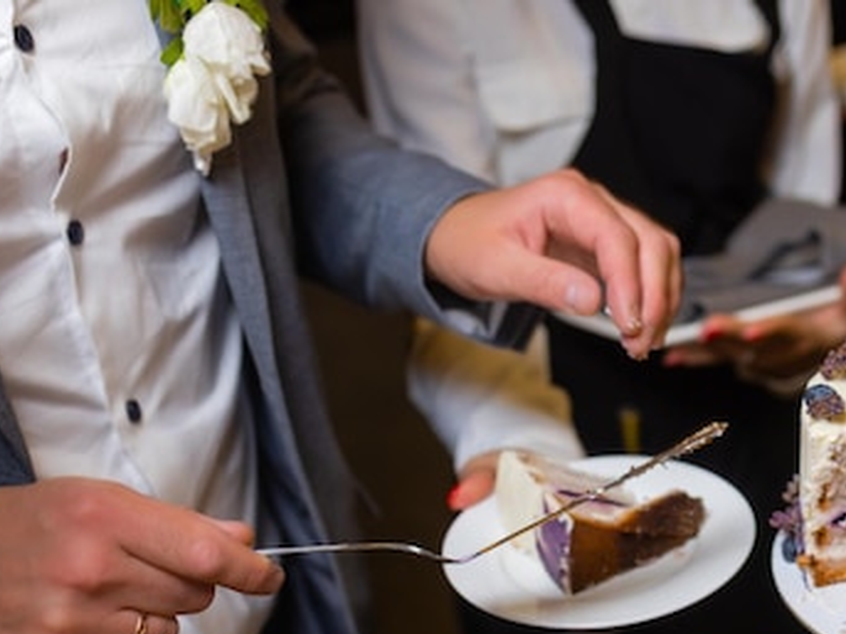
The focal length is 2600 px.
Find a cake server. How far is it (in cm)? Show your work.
Location: (509, 536)
Edge pixels: (257, 551), (726, 428)
Apparent size = √((726 - 257)² + (551 - 428)²) = 485 px
Physical size ≈ 23.4 cm
Depth = focal length · physical size / apparent size = 2600 · 23.4 / 485 = 125.4 cm
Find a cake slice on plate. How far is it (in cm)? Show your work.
Location: (588, 524)
Edge pixels: (496, 499), (691, 539)
Apparent size = √((691 - 496)² + (539 - 499)²) = 199 px
Physical size ≈ 10.4 cm
Depth = focal length · physical size / apparent size = 2600 · 10.4 / 199 = 135.9 cm
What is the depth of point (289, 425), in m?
1.392
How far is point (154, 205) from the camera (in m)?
1.317
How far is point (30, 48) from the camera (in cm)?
123.8
